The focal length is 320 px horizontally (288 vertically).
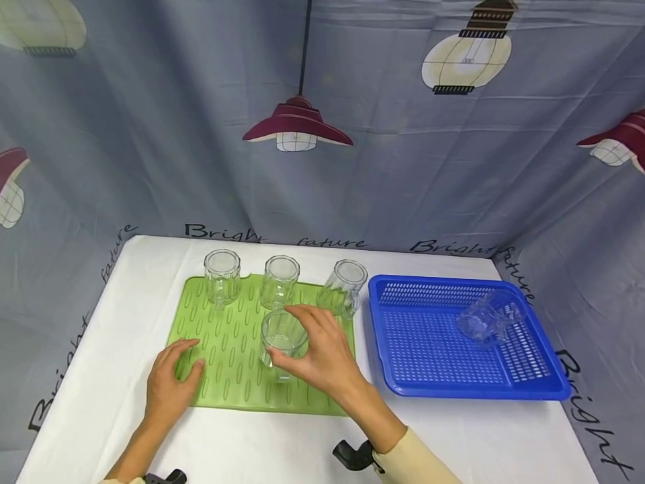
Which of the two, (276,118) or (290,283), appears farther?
(290,283)

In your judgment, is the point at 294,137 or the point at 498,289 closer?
the point at 294,137

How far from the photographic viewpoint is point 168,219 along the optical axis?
2.458ft

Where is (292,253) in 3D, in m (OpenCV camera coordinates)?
(-0.086, 0.036, 0.892)

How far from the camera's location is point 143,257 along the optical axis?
75.3 cm

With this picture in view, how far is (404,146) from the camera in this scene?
59.6cm

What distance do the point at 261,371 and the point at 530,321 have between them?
0.567m

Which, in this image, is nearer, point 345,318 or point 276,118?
point 276,118

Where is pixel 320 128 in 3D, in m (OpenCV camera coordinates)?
(-0.004, -0.221, 0.563)

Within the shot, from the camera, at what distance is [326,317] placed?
497 mm

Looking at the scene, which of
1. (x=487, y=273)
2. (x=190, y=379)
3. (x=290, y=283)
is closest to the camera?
(x=190, y=379)

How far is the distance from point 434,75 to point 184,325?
694 mm

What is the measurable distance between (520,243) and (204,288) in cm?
81.3

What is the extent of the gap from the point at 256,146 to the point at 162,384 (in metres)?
0.482

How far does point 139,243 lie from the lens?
0.783m

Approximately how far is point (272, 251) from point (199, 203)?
250 mm

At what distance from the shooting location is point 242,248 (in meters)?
0.825

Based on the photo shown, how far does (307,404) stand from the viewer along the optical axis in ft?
2.022

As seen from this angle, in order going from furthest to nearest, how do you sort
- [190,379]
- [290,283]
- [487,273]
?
[487,273], [290,283], [190,379]

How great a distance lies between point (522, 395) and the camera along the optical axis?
0.620m

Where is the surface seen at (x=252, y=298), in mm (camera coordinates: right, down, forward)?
(-167, 148, 743)

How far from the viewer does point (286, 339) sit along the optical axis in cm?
64.7

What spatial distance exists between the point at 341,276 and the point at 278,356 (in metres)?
0.253
